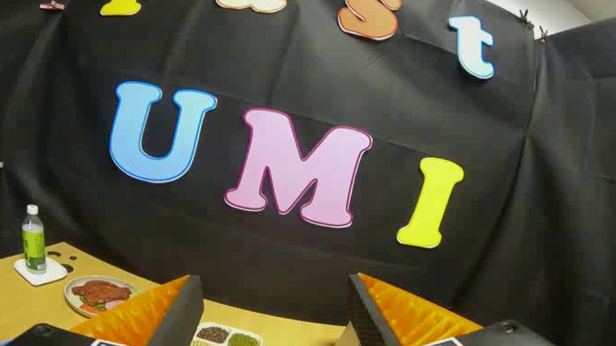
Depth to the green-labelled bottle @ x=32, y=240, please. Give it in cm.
50.0 centimeters
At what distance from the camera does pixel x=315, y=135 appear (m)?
0.828 meters
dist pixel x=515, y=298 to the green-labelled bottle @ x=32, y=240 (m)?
1.600 meters
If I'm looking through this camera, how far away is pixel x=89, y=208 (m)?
0.803 meters
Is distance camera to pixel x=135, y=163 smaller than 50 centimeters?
No
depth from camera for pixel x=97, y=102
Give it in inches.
31.4 inches
